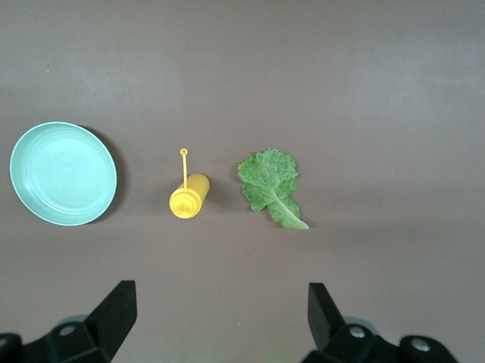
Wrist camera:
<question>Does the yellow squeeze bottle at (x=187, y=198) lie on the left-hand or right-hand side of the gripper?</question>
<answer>Left.</answer>
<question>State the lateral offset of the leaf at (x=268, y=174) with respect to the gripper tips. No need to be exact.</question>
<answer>Right 6 centimeters.</answer>
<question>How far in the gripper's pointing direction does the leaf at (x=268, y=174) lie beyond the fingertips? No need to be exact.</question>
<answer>39 centimeters.</answer>
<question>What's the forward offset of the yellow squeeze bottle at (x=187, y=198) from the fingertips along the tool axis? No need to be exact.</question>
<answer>26 centimeters.</answer>
